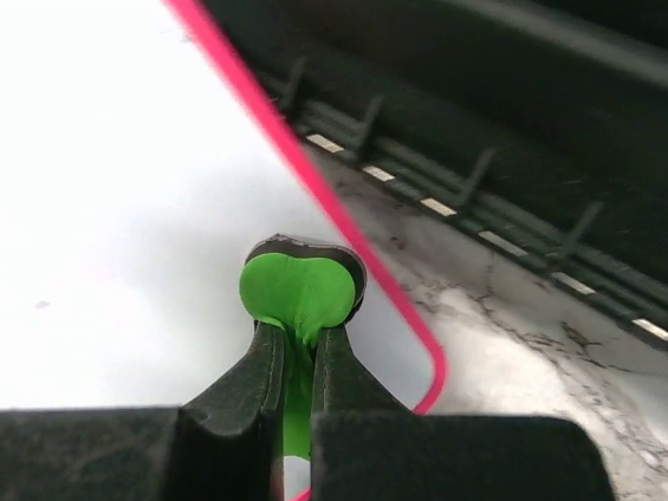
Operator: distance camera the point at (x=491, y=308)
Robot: Somewhere near 0.213 meters.
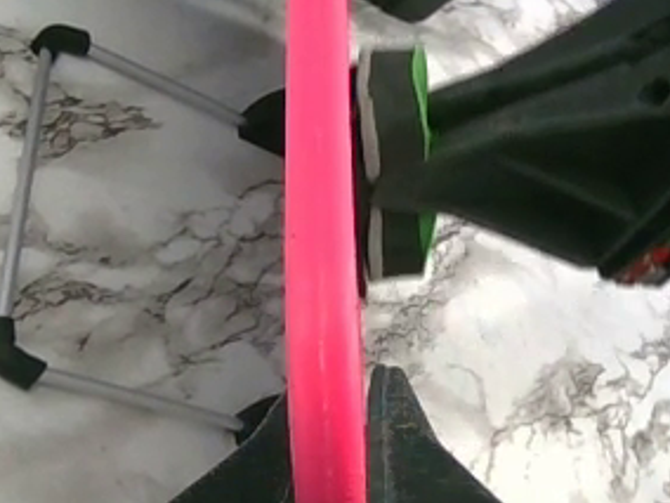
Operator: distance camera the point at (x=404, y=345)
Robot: Somewhere near 0.439 meters.
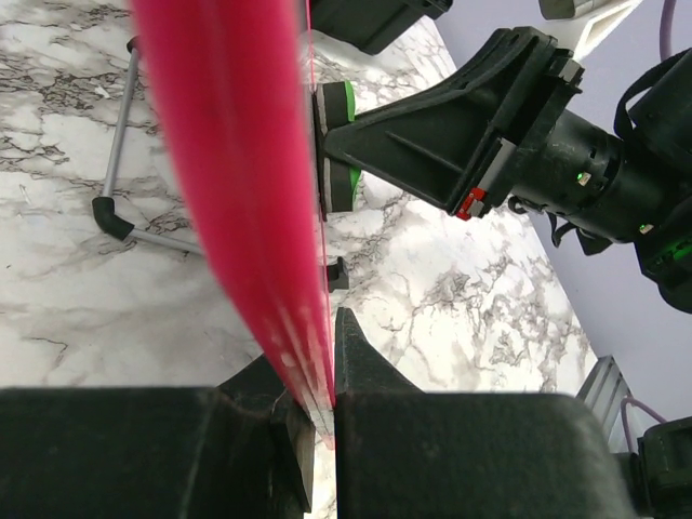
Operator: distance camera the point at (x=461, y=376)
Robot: Somewhere near 0.407 meters.
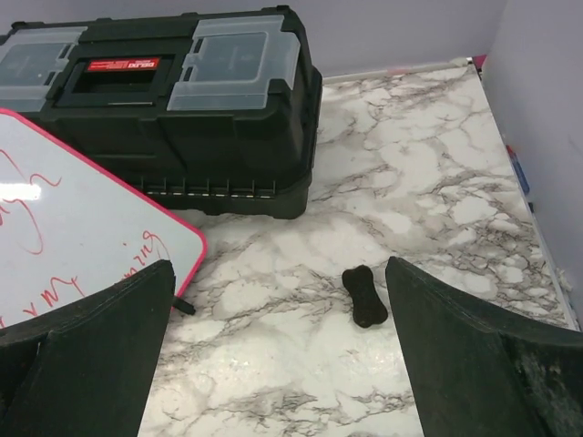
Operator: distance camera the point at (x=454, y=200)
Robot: Somewhere near 0.495 meters.
